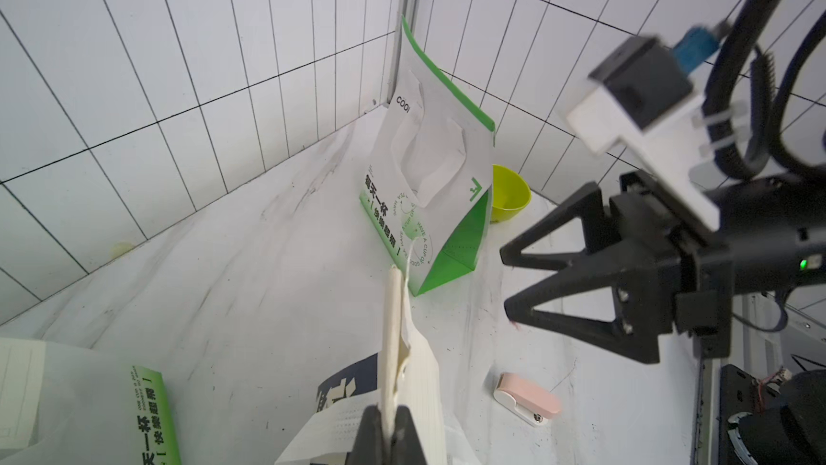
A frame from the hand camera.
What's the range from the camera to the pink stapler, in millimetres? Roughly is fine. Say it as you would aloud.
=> Three hundred sixty-seven millimetres.
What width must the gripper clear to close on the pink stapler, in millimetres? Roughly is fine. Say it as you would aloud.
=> Forty-two millimetres.
